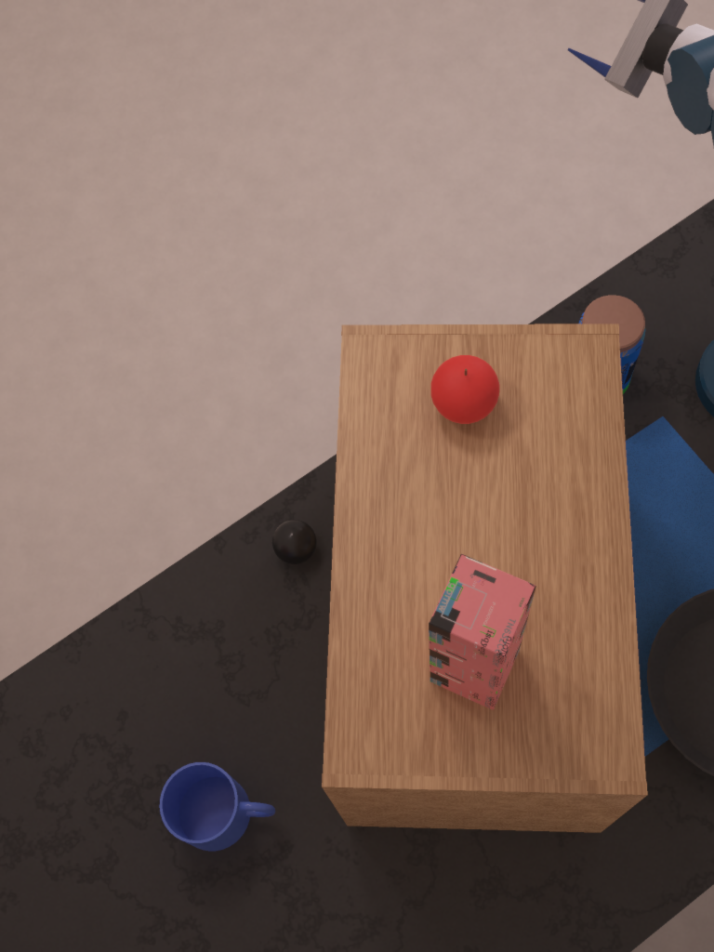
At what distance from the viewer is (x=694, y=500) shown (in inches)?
59.37

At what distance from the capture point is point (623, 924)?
4.328 feet

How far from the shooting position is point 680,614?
141.3cm

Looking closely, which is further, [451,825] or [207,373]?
[207,373]

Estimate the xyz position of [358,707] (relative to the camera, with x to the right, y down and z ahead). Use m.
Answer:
(0.001, 0.219, 1.102)

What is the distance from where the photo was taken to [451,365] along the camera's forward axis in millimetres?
1167

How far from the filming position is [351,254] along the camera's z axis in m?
2.672

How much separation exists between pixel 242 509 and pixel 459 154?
100.9 cm

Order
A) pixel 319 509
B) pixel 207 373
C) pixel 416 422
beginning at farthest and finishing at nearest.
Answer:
1. pixel 207 373
2. pixel 319 509
3. pixel 416 422

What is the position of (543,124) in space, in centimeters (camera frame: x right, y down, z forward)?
(44.4, -83.8, 277.9)

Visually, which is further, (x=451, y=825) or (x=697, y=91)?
(x=697, y=91)

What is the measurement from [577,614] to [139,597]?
2.048ft

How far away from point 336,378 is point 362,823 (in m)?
1.352

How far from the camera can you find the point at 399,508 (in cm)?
117.7

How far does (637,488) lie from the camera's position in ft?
4.985

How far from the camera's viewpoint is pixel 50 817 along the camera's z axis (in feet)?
4.611

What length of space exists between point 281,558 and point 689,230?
0.753 m
